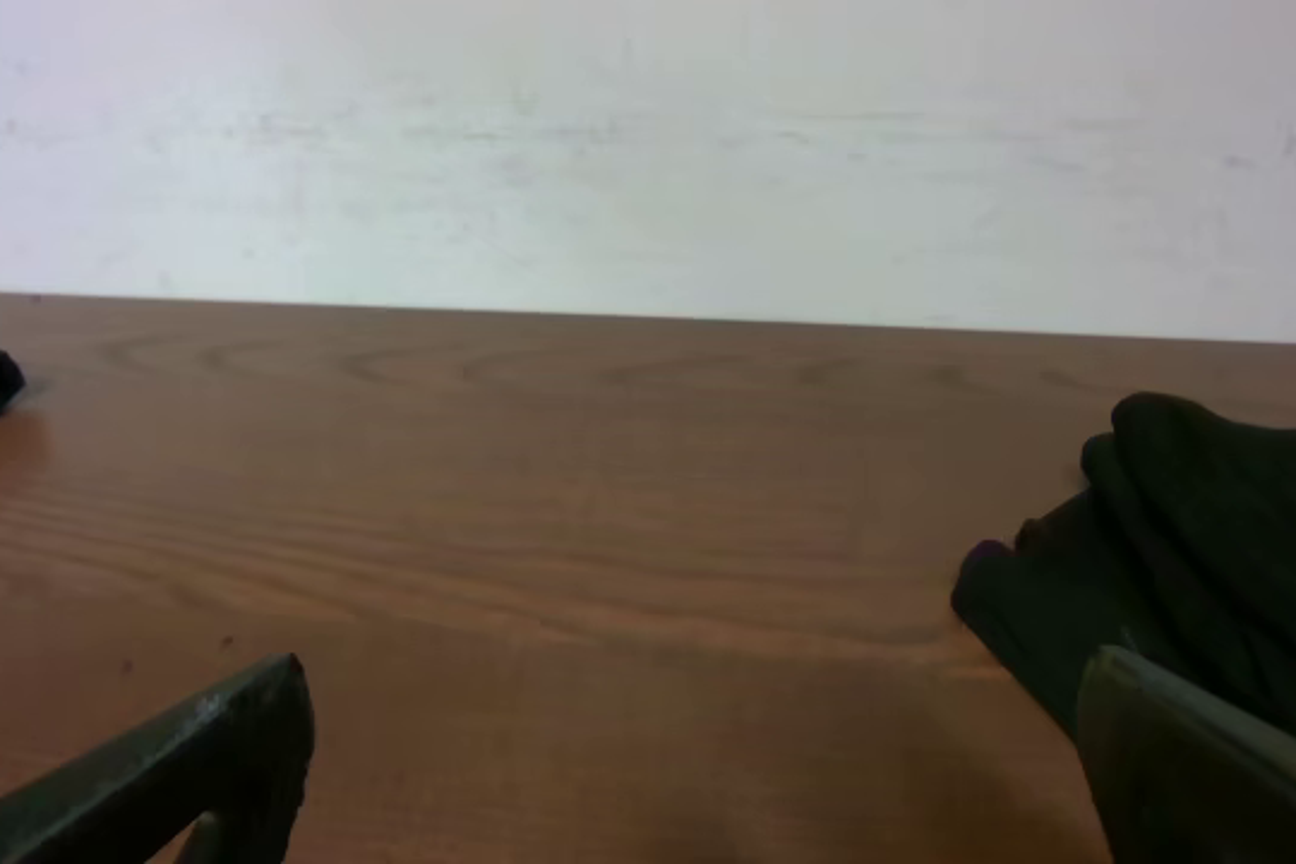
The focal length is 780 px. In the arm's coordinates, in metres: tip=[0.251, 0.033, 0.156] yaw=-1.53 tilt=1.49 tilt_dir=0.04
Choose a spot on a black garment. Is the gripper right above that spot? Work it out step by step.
Black garment: pixel (1251, 553)
Where the gripper would land: below the image
Offset right in the image ≈ 0.227 m
Offset up in the image ≈ 0.188 m
Image right, in the arm's axes = (cos(yaw), sin(yaw)) = (cos(-1.53), sin(-1.53)) = (0.041, -0.999)
Image up, in the arm's axes = (-sin(yaw), cos(yaw)) = (0.999, 0.041)
Move = offset right × image right + offset up × image up = 0.227 × (0.041, -0.999) + 0.188 × (0.999, 0.041) = (0.197, -0.219) m
Goal = tip + move = (0.251, 0.033) + (0.197, -0.219) = (0.448, -0.186) m
Length of the move = √(0.197² + (-0.219)²) = 0.295 m
Lined up (within 0.02 m)? 0.295 ≥ 0.02, so no
